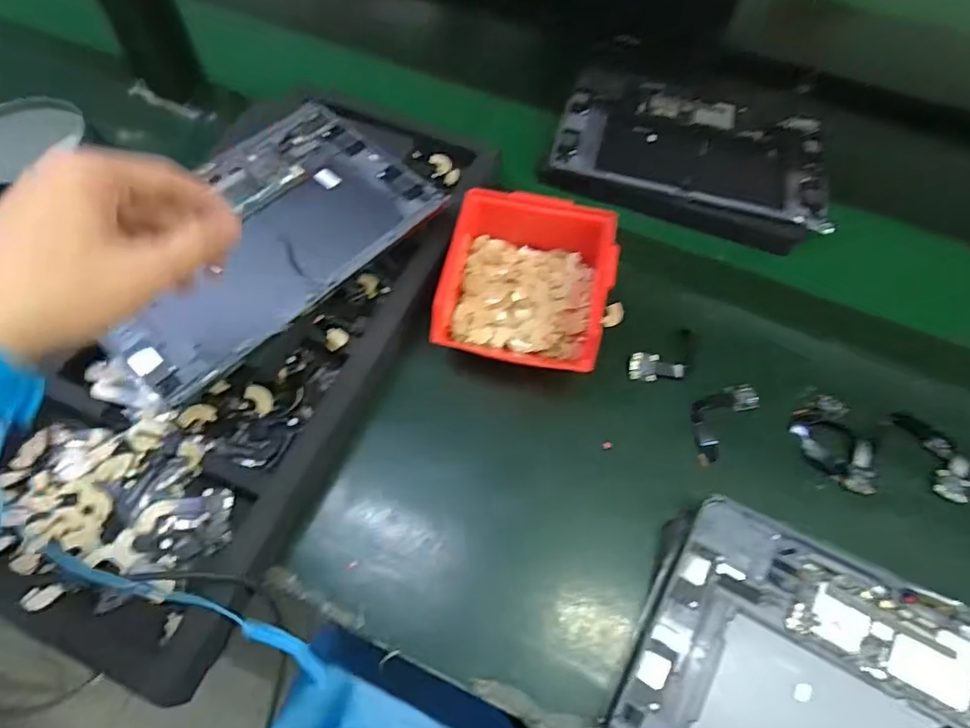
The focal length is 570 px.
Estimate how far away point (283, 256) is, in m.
0.430
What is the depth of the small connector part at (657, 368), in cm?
45.2
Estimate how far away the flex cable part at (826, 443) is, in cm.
42.3
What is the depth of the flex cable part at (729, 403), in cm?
43.7
